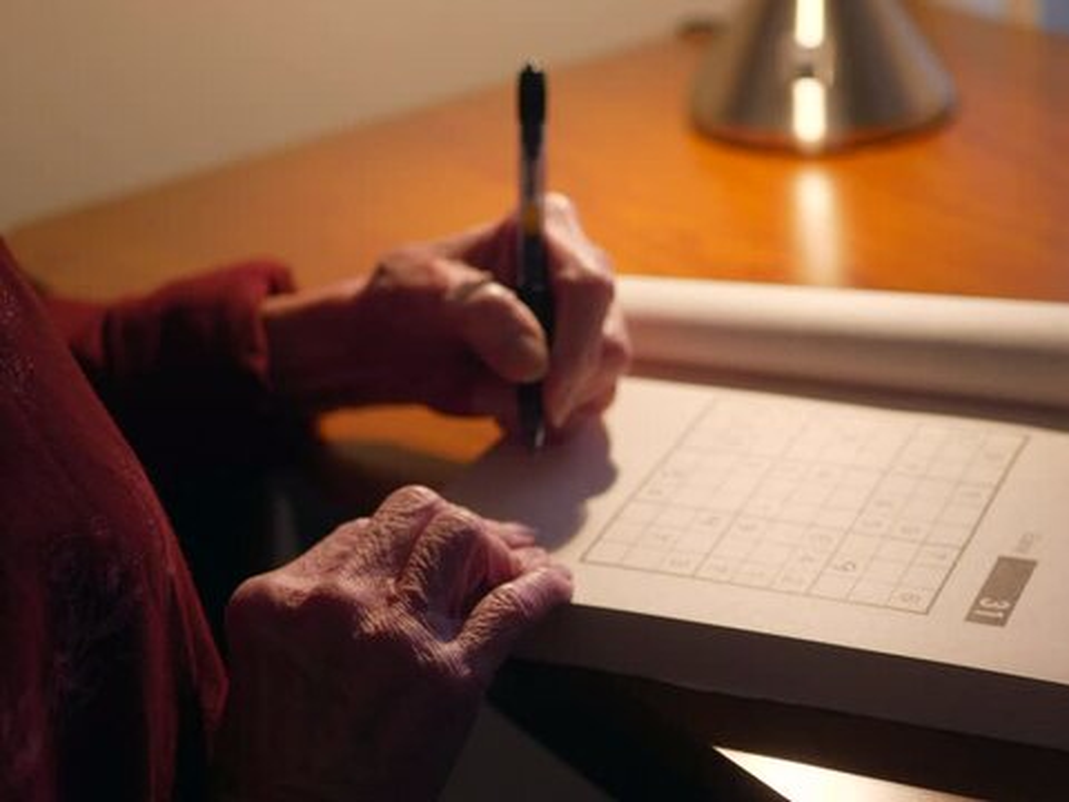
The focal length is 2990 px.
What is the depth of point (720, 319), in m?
0.991
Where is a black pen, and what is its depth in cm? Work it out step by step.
Pixel: (533, 239)
Endpoints: (528, 65), (537, 448)
Apparent size = √((537 - 528)² + (448 - 65)²) = 383 px
True size ≈ 12.5 cm
Depth = focal length × true size / apparent size = 2990 × 12.5 / 383 = 97.6 cm
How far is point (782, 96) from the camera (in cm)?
124.6
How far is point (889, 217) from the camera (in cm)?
116.9
